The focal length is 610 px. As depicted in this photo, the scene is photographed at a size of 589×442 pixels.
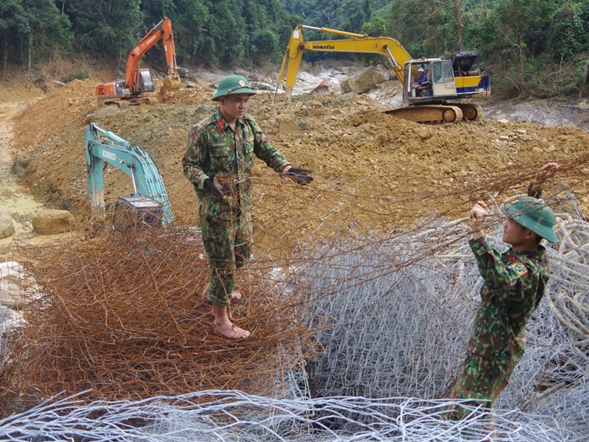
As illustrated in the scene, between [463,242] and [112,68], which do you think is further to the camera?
[112,68]

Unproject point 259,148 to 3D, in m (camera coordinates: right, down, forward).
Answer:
(-0.22, -0.45, 3.77)

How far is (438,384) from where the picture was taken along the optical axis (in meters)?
3.55

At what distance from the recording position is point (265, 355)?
3.42m

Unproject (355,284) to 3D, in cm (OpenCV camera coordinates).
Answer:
(36, 38, 363)

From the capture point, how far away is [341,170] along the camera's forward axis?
976cm

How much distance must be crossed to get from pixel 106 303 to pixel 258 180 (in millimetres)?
1271

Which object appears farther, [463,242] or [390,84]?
[390,84]

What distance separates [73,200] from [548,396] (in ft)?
32.4

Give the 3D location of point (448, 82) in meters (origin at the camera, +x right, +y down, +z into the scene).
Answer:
(3.59, -3.23, 14.20)

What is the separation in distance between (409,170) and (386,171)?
423 millimetres

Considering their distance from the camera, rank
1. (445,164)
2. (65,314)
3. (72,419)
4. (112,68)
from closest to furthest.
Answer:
(72,419), (65,314), (445,164), (112,68)

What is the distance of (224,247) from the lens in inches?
138

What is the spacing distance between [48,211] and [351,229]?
22.1 ft

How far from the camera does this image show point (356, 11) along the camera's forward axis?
203 ft

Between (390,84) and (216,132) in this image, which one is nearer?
(216,132)

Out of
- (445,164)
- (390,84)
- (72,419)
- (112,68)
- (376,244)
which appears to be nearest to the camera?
(72,419)

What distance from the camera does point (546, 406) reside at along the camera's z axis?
11.3 ft

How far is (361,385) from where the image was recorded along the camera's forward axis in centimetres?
361

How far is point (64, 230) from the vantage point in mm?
9875

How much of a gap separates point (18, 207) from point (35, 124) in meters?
7.93

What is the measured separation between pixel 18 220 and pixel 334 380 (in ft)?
30.8

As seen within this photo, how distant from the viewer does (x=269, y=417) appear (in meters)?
2.55
